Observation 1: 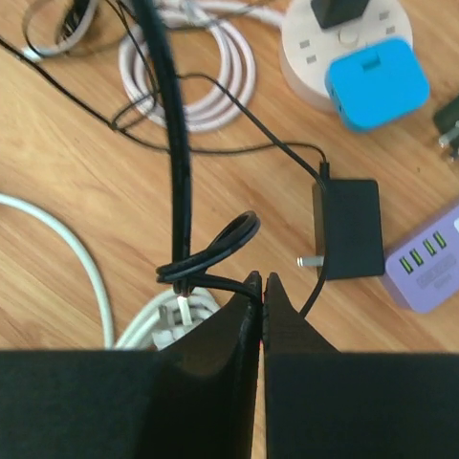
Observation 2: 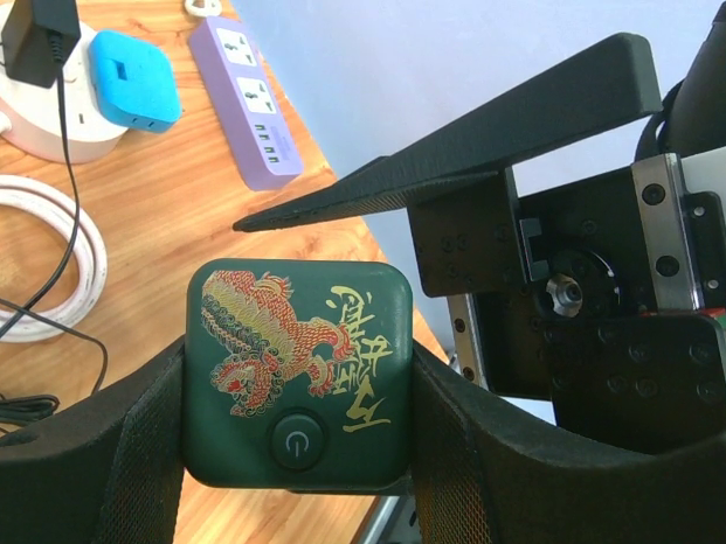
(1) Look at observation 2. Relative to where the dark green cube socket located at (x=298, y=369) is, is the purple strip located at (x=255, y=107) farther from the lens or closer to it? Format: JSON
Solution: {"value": "farther"}
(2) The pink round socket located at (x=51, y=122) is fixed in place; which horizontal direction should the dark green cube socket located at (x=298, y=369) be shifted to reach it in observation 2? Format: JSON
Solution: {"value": "left"}
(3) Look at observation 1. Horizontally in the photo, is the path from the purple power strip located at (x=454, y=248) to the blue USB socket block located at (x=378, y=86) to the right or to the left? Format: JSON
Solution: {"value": "left"}
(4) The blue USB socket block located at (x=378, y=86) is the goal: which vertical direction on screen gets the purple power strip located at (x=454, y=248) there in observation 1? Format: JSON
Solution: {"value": "up"}
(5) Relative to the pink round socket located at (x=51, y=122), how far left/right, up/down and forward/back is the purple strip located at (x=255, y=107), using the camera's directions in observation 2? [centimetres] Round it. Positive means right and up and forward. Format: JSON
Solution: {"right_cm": 11, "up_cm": 6, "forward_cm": 14}
